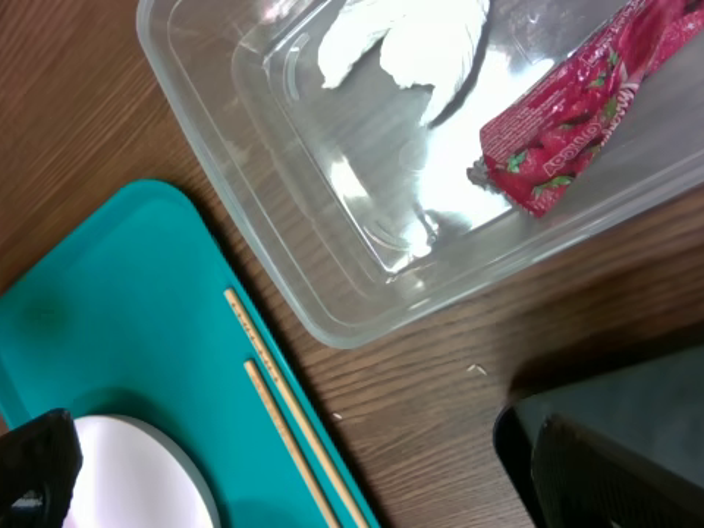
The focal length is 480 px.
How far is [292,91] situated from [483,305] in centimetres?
17.4

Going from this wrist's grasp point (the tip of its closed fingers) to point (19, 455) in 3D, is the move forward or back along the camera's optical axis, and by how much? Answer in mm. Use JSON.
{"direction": "back", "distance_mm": 23}

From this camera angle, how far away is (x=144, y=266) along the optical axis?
1.165ft

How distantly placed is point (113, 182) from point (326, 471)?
0.876 ft

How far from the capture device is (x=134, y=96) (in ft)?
1.10

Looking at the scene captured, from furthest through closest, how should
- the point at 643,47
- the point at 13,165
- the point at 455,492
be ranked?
the point at 13,165, the point at 455,492, the point at 643,47

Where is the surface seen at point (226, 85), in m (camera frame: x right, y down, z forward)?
(-0.077, -0.110, 0.286)

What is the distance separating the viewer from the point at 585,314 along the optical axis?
0.27 metres

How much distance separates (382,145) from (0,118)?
0.34 meters

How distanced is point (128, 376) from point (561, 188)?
34.4 cm

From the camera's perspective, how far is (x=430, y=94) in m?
0.27

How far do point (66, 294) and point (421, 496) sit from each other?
12.74 inches

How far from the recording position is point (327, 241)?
29.6 centimetres

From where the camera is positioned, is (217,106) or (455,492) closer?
(217,106)

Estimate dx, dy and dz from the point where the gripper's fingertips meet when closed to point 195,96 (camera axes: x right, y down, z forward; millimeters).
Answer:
(-65, -115, 127)

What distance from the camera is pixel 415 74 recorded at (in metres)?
0.25

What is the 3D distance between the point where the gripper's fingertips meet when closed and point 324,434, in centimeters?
24.3

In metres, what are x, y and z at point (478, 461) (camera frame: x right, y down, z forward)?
(0.077, 0.122, 0.302)

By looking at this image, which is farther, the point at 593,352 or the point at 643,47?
the point at 593,352

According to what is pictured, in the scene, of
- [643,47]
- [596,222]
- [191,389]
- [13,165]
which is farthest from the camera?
[13,165]

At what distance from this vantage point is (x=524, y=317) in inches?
11.02

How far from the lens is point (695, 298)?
254 millimetres

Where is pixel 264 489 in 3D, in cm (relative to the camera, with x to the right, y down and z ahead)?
(-6.6, 16.9, 35.1)

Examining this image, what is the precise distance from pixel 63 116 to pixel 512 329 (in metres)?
0.36

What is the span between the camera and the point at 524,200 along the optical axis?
0.21 metres

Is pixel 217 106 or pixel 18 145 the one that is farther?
pixel 18 145

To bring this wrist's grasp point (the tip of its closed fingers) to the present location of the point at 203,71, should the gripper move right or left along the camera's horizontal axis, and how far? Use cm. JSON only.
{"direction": "left", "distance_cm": 7.1}
